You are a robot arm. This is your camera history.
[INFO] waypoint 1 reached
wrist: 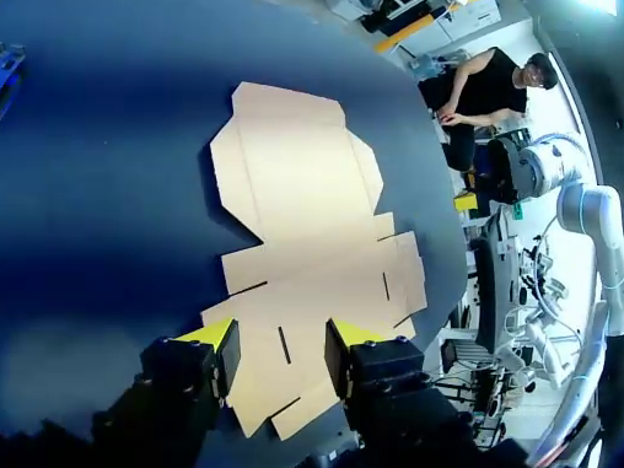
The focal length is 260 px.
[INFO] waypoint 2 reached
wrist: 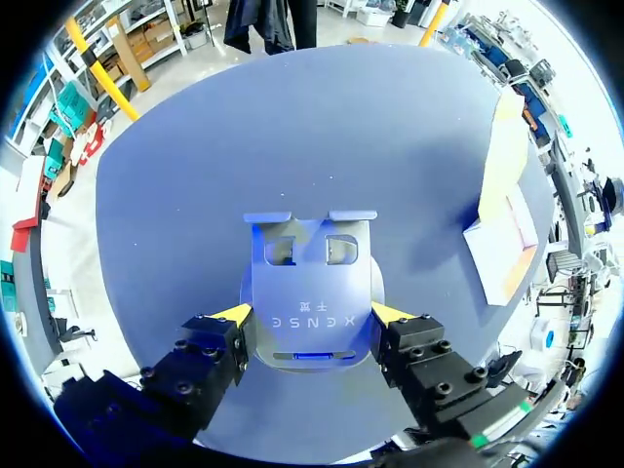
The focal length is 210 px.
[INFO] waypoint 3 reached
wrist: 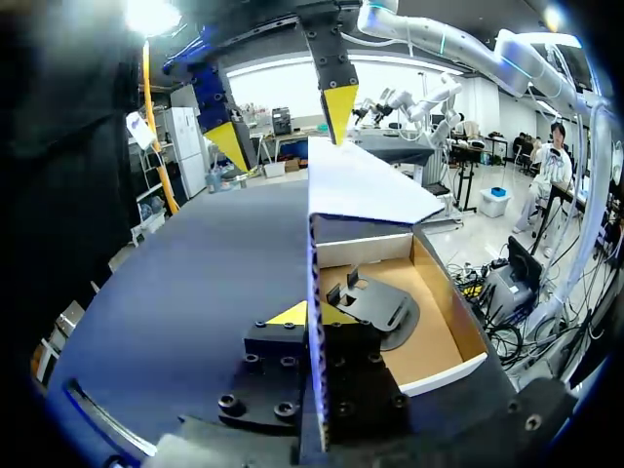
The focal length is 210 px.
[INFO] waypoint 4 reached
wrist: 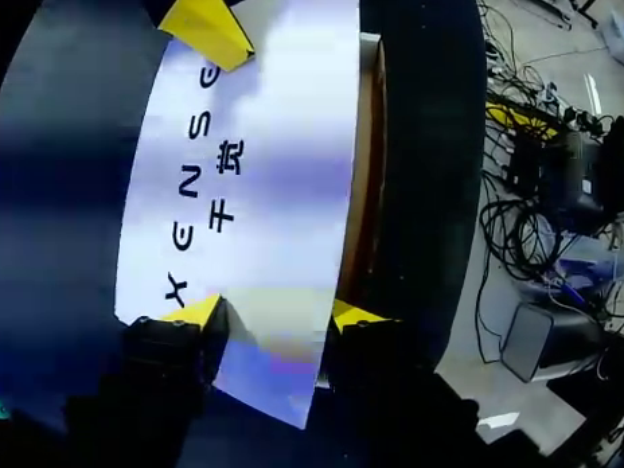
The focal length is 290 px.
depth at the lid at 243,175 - 109 millimetres
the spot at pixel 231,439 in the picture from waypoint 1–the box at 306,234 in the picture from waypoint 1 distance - 238 millimetres
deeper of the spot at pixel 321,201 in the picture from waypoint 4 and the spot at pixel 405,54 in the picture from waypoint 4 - the spot at pixel 405,54 in the picture from waypoint 4
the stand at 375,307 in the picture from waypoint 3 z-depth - 189 millimetres
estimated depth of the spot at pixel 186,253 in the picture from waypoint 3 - 362 millimetres
